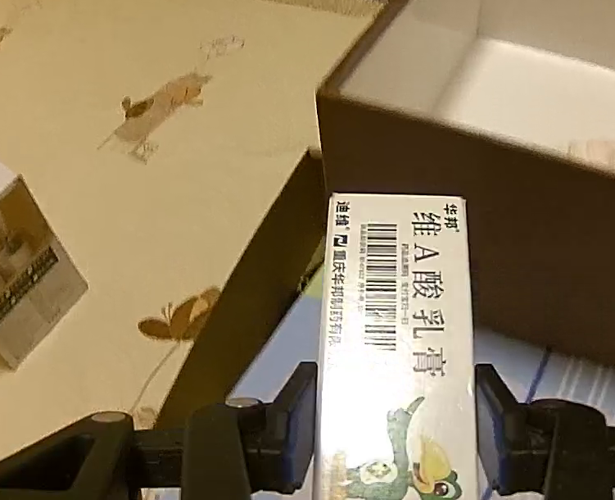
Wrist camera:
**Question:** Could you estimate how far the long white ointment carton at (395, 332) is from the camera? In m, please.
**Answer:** approx. 0.143 metres

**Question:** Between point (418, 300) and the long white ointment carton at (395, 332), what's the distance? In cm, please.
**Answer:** approx. 1.0 centimetres

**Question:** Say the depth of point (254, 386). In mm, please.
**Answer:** approx. 277 millimetres

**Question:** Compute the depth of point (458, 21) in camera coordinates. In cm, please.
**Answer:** approx. 36.2 centimetres

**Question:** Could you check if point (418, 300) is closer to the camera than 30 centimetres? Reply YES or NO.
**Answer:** YES

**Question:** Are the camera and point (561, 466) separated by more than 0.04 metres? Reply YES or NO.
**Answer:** YES

